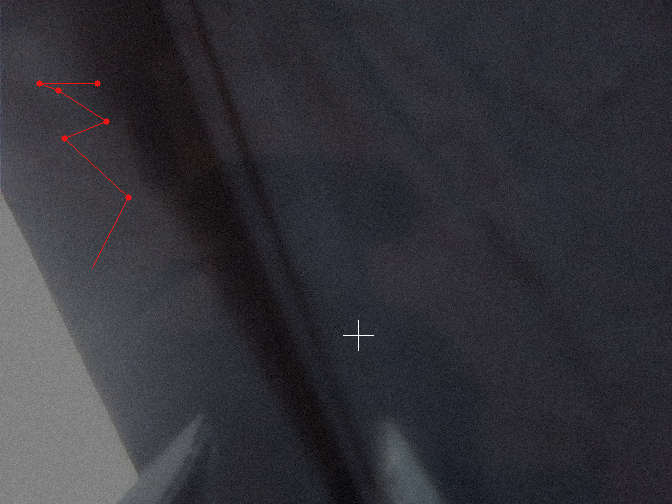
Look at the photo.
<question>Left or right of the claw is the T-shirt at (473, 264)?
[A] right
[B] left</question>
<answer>A</answer>
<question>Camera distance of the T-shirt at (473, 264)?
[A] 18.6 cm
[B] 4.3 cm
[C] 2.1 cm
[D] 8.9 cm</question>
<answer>A</answer>
